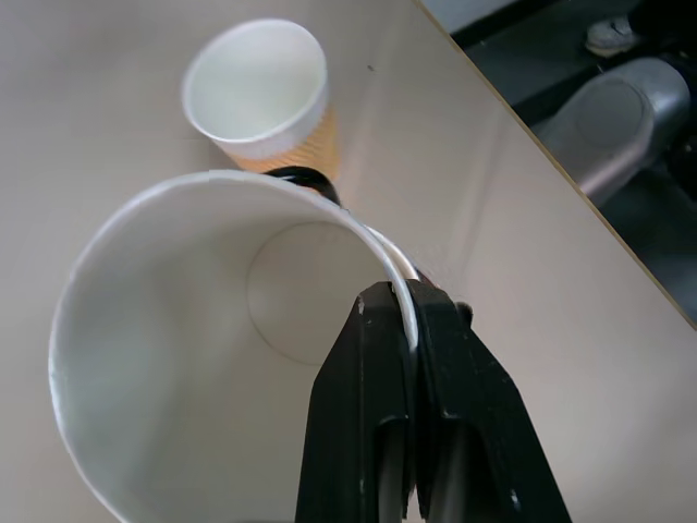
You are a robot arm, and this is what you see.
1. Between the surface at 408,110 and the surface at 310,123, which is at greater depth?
the surface at 408,110
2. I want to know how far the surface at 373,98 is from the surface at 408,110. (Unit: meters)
0.026 meters
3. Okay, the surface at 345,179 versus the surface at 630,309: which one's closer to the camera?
the surface at 630,309
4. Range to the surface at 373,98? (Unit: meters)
0.287 meters
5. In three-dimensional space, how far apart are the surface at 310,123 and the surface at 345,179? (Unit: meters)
0.065 meters
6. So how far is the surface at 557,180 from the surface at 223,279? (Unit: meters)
0.200 meters
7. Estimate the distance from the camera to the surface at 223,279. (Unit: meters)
0.149 meters
